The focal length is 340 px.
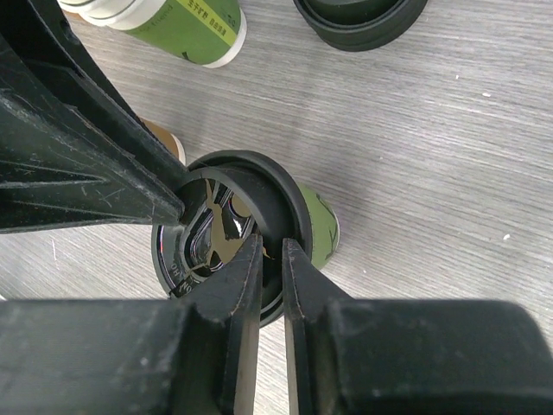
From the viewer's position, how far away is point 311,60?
0.27m

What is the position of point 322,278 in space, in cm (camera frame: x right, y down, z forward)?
(1.3, 2.0, 9.6)

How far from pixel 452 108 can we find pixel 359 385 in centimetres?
23.3

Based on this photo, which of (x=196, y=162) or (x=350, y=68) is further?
(x=350, y=68)

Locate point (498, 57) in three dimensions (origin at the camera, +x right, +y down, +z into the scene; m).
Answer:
(0.140, -0.095, 0.212)

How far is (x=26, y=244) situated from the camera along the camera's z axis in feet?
1.38

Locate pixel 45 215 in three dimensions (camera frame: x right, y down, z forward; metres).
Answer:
(-0.096, 0.004, 0.138)

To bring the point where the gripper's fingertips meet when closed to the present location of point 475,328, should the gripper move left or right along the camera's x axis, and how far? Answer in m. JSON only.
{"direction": "right", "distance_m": 0.022}

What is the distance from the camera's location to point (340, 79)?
255 mm

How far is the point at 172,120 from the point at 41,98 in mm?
220

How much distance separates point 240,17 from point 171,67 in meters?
0.09

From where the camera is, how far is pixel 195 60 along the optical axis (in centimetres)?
28.0

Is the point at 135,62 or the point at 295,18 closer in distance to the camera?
the point at 295,18

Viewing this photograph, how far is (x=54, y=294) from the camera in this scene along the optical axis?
0.40 meters

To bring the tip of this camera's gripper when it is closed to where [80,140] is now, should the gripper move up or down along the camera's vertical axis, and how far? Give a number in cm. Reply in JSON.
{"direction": "up", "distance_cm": 4.2}

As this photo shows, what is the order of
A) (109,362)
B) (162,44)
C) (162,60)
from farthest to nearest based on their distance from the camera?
(162,60) → (162,44) → (109,362)

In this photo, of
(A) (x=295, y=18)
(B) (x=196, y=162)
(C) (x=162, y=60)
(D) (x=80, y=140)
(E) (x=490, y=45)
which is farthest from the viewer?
(C) (x=162, y=60)

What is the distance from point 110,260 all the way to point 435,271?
0.31 meters

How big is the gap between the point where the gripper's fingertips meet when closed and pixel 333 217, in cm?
10.4

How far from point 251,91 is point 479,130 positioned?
17.6 centimetres

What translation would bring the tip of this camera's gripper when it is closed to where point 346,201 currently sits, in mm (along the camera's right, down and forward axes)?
(53, -23, 103)

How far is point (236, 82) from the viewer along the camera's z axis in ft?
0.96

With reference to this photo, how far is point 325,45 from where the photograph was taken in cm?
26.1

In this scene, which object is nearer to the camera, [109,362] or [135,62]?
[109,362]

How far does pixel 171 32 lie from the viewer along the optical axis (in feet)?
0.76

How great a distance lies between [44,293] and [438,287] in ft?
1.42

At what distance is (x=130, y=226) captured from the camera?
1.132 ft
